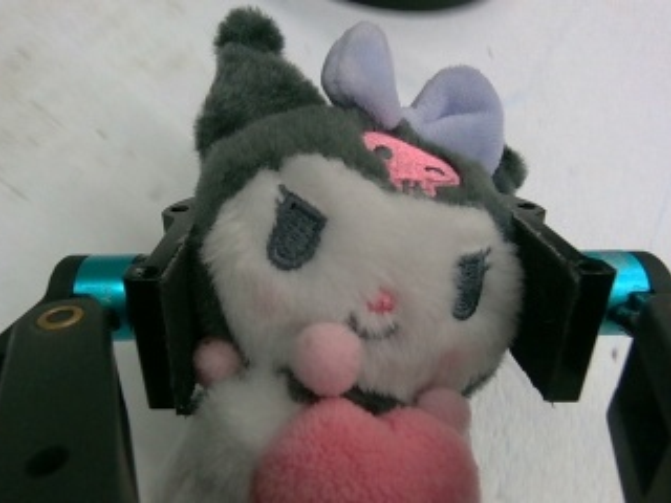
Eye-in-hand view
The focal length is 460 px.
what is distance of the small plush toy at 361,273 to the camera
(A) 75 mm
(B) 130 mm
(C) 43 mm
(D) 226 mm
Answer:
(A) 75 mm
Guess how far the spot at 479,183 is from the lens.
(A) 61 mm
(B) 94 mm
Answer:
(B) 94 mm
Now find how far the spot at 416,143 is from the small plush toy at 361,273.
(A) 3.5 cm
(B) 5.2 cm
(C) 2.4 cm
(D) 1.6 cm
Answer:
(A) 3.5 cm
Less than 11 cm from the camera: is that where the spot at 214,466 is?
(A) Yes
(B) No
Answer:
(A) Yes
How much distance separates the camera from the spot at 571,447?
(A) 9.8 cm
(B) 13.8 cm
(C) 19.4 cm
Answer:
(B) 13.8 cm
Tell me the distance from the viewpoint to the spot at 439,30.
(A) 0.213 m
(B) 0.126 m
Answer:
(A) 0.213 m
